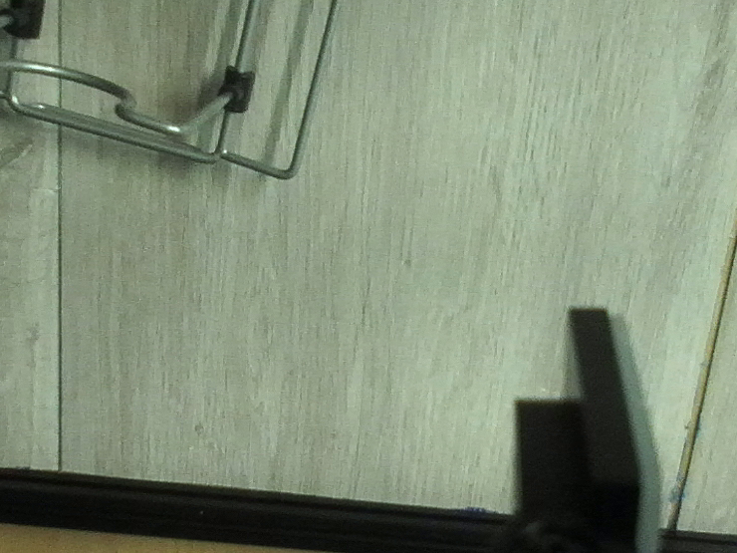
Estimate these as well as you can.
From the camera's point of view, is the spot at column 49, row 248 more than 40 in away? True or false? False.
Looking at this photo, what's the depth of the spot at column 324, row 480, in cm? Roughly 53.8 cm from the viewpoint.
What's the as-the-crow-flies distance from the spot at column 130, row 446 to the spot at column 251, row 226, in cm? Approximately 12.8 cm.
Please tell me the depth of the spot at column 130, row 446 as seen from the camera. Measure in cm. Roughly 53.8 cm.
